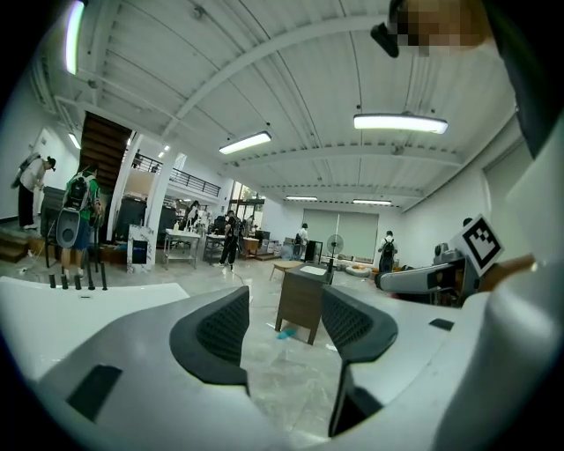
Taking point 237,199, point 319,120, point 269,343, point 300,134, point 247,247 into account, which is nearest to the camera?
point 269,343

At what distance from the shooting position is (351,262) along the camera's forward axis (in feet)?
15.762

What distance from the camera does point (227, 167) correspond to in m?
3.526

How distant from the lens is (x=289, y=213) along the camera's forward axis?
5.421 m

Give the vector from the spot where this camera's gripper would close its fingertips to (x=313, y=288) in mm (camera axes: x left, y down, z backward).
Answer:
(-263, 586, -1113)

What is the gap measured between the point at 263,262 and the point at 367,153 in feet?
14.632

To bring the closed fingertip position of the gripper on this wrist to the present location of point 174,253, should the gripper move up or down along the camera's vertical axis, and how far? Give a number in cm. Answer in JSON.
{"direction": "down", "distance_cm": 65.7}

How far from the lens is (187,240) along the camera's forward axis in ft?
9.085

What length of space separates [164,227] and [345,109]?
4.215 meters

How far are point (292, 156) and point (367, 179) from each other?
2.101 metres

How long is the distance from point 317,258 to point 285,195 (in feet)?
9.271

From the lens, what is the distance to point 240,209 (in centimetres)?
560.1

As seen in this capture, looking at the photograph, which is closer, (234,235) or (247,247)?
(234,235)

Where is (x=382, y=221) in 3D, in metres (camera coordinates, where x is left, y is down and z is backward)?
(-3.742, -0.094, -4.463)

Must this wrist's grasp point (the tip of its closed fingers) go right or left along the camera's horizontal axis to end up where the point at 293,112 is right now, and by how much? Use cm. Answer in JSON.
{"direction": "right", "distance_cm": 9.7}

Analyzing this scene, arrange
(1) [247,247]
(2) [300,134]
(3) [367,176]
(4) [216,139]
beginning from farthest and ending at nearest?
(1) [247,247] → (3) [367,176] → (4) [216,139] → (2) [300,134]

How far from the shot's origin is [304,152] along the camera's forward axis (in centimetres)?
244.4

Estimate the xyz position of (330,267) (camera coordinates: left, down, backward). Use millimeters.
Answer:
(-553, 534, -1541)

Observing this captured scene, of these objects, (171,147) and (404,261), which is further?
(404,261)

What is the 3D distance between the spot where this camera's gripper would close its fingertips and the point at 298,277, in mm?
1293

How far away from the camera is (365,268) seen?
176.96 inches

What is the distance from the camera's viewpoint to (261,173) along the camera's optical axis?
4031 mm

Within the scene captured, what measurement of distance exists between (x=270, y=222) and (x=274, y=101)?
460.0 cm

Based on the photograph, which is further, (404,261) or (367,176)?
(404,261)

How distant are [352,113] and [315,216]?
4030mm

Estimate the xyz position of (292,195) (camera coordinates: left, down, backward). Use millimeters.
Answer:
(-233, -1038, -4835)

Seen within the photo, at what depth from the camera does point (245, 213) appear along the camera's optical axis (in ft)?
18.169
